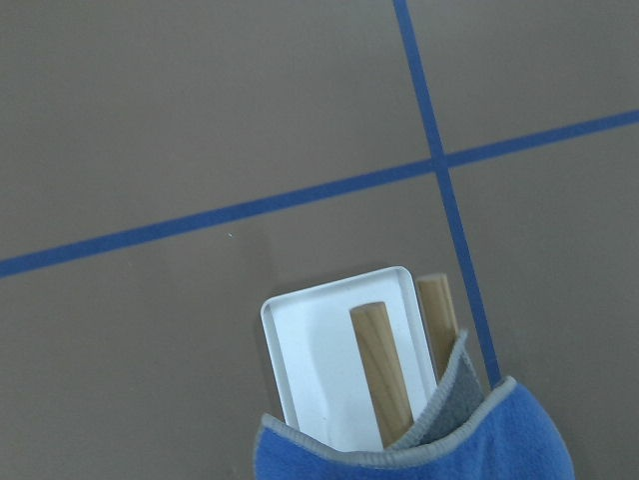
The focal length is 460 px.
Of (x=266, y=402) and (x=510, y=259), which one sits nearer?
(x=266, y=402)

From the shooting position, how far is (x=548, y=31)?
0.431 meters

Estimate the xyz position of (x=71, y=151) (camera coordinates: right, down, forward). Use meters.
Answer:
(-0.187, -0.069, 0.350)

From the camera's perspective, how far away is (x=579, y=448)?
0.397m

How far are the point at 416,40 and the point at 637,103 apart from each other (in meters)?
0.225

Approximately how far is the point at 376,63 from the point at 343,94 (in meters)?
0.042

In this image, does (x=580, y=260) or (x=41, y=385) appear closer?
(x=41, y=385)

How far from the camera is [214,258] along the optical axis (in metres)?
0.360

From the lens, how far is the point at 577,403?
1.316 ft

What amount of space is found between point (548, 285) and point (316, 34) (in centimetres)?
29.5

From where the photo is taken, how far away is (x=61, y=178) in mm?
347

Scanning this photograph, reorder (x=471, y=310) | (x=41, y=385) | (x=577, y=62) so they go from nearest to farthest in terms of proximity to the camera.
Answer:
(x=41, y=385) → (x=471, y=310) → (x=577, y=62)

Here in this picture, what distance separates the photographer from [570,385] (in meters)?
0.402

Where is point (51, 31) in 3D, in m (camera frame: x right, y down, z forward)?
(-0.207, -0.163, 0.356)

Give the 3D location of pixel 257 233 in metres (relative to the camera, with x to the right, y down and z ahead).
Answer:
(-0.050, -0.007, 0.368)

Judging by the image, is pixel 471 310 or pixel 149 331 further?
pixel 471 310

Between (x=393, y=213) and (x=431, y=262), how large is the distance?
0.171 ft

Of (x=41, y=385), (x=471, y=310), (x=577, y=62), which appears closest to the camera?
(x=41, y=385)

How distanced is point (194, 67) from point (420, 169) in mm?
203

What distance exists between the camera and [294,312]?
360 mm

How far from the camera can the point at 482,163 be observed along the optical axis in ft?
1.331

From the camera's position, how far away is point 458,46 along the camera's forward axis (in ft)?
1.355

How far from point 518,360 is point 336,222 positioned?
0.638 ft
